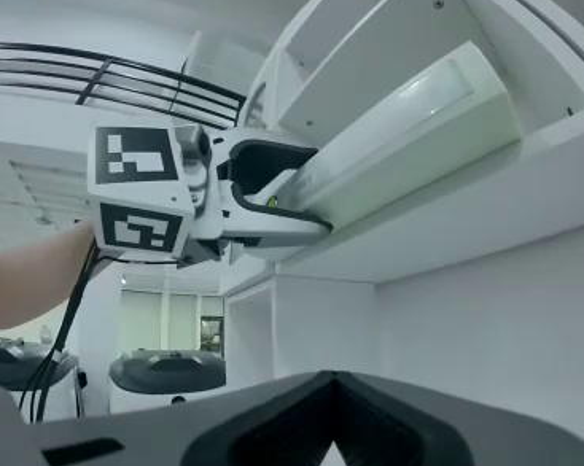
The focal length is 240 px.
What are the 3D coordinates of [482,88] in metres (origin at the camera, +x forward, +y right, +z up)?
(0.100, 0.103, 0.085)

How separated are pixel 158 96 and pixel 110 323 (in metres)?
2.238

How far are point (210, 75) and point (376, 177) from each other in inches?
167.94

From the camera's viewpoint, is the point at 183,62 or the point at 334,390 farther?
the point at 183,62

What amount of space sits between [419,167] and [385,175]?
0.081ft

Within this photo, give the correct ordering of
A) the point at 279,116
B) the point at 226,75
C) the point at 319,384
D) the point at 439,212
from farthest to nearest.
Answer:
the point at 226,75, the point at 279,116, the point at 439,212, the point at 319,384

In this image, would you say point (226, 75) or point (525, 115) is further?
point (226, 75)

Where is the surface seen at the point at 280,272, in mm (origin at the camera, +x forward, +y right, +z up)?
(359, -17, -59)

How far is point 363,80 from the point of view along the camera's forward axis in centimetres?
38.0

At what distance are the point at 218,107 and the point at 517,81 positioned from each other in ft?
9.281

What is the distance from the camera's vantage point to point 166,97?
2.313 m

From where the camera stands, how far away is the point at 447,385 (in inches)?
11.59

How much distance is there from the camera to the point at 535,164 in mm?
104

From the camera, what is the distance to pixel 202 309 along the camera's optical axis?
6493mm

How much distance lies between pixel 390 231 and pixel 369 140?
3.64 inches

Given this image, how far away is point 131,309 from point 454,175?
676.3cm

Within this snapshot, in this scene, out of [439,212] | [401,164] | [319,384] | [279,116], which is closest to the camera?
[319,384]

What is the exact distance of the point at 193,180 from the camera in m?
0.179

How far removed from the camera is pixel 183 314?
6099 millimetres

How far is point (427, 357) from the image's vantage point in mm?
340

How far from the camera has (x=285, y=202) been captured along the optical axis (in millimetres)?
233

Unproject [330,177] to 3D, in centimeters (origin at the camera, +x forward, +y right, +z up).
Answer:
(18.7, 3.0, 4.4)
